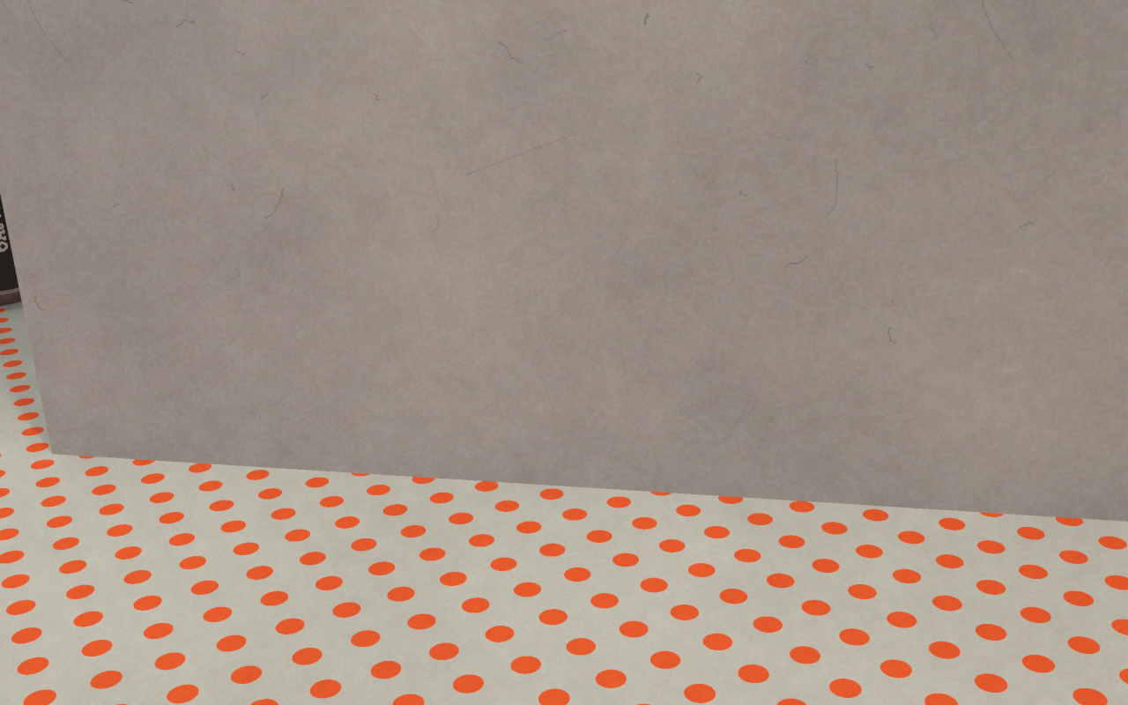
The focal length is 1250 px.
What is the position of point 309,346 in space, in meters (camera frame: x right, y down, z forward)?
(-0.044, -0.001, 0.217)

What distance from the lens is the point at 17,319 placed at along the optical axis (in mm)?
309

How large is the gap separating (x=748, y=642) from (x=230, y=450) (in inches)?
4.13

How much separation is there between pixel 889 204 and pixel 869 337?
22 mm

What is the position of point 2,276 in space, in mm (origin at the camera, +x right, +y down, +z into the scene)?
(-141, -19, 314)

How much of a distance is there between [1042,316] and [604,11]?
8.1 centimetres

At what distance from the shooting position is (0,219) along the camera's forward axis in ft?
1.02

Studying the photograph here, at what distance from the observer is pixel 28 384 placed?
26.9 centimetres

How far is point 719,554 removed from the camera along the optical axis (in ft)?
0.64

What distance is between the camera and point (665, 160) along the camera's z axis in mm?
193

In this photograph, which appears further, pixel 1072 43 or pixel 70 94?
pixel 70 94

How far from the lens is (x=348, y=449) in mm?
223

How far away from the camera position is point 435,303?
0.687 ft

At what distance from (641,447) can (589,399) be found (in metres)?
0.01

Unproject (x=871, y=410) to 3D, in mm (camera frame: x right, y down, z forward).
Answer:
(49, 9, 201)

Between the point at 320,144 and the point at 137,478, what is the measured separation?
0.07m

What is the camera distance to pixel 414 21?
0.19 m

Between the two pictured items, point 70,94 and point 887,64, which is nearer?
point 887,64

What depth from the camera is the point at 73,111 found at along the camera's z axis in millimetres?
209

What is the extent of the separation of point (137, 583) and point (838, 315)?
4.56 inches
